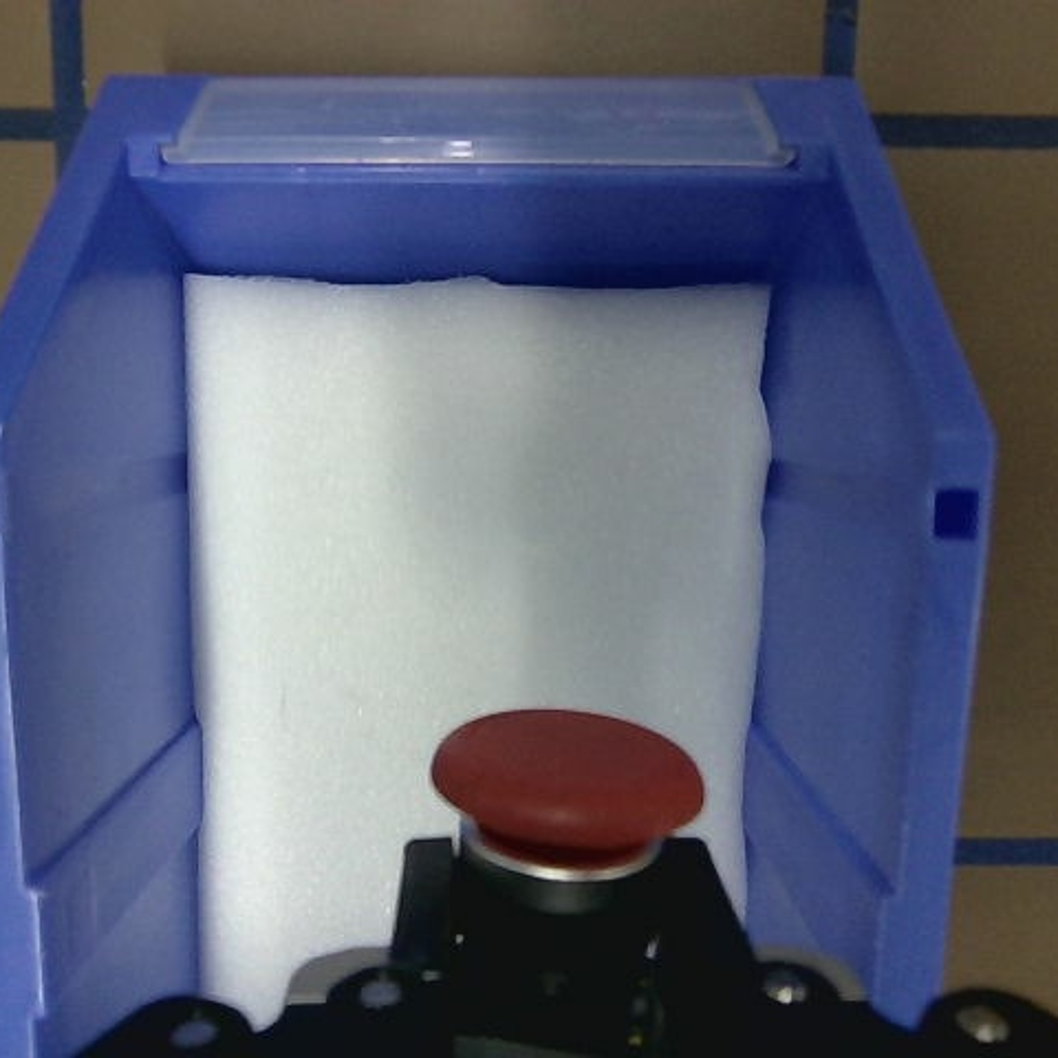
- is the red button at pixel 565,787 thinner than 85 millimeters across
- Yep.
